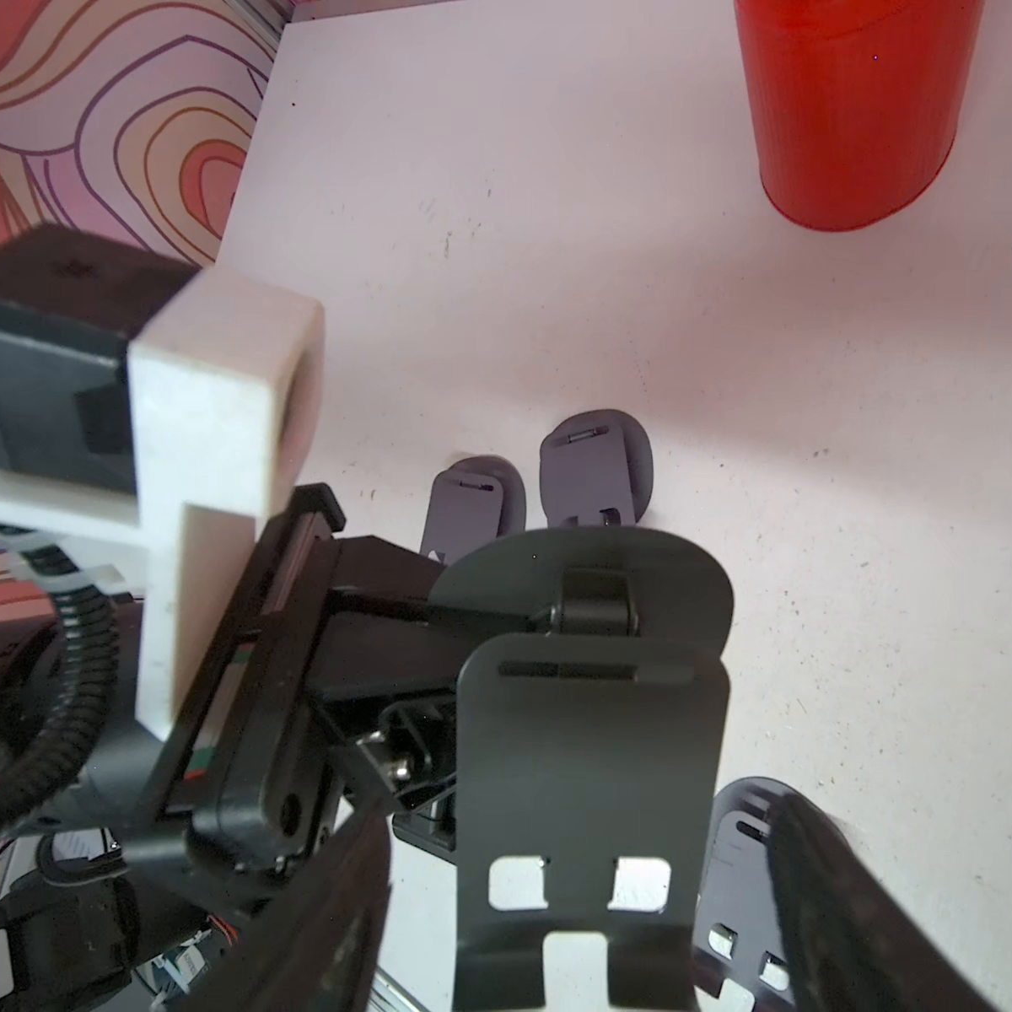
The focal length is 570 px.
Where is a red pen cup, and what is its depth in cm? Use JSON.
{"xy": [858, 68], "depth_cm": 24.4}
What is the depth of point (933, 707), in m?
0.29
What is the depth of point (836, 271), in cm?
34.1
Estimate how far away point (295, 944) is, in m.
0.07
